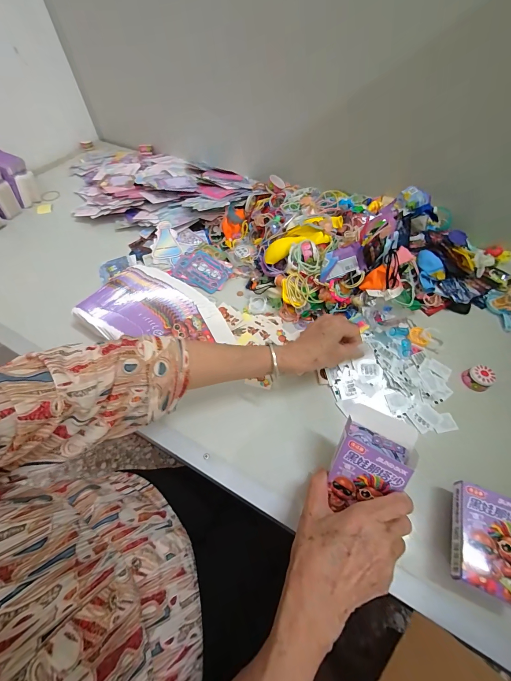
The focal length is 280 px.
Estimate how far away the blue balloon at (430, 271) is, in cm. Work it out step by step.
Endpoints: (425, 249), (433, 293)
Physical size ≈ 7.8 cm
Apparent size = sqrt((433 - 425)^2 + (293 - 249)^2) = 45 px
Distance = focal length * physical size / apparent size = 280 * 7.8 / 45 = 48.5 cm
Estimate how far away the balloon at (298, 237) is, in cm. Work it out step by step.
Endpoints: (264, 253), (343, 222)
Physical size ≈ 14.4 cm
Apparent size = sqrt((343 - 264)^2 + (253 - 222)^2) = 85 px
Distance = focal length * physical size / apparent size = 280 * 14.4 / 85 = 47.4 cm
